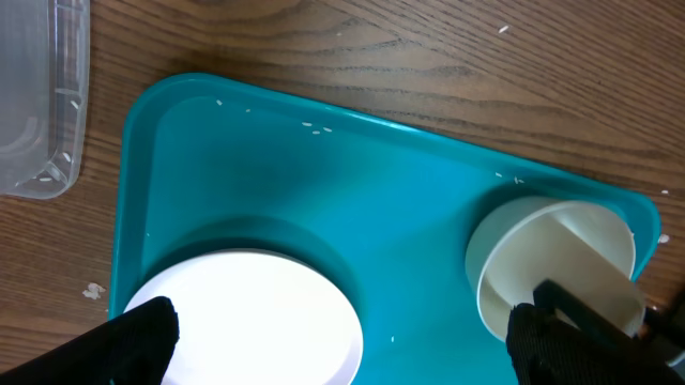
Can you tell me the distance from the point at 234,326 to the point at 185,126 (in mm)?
163

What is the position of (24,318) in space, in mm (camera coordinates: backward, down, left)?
(-266, 97, 247)

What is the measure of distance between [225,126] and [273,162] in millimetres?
39

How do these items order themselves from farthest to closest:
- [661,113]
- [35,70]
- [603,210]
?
[661,113] → [603,210] → [35,70]

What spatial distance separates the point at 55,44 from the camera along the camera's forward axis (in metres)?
0.203

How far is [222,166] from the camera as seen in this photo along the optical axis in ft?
0.787

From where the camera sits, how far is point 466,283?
0.295m

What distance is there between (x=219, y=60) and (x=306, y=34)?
0.057m

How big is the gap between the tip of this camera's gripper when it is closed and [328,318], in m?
0.200

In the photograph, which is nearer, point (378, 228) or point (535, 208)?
point (535, 208)

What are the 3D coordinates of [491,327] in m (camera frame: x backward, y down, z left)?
(-0.251, 0.098, -0.108)

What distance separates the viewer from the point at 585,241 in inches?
9.67

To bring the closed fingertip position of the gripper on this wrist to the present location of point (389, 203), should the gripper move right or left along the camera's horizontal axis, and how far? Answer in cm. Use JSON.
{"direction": "right", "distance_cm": 3.5}

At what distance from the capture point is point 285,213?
0.842 feet

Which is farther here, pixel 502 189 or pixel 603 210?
pixel 502 189

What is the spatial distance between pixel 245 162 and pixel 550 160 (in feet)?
0.747

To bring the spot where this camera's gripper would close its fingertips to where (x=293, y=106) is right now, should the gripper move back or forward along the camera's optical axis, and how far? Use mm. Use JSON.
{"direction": "forward", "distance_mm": 131}

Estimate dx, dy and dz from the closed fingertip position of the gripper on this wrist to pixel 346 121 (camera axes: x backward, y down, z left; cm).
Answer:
(-13.9, -8.2, -0.3)

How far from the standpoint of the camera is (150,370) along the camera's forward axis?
3.29 inches

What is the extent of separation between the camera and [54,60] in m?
0.206

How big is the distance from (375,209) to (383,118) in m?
0.068

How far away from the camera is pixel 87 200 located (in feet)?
0.786

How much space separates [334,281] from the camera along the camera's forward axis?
28.1 centimetres

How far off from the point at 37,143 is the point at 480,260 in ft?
0.996

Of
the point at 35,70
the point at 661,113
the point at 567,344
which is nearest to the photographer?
the point at 567,344

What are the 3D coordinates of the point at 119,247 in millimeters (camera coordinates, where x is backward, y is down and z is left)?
(-239, 38, 156)
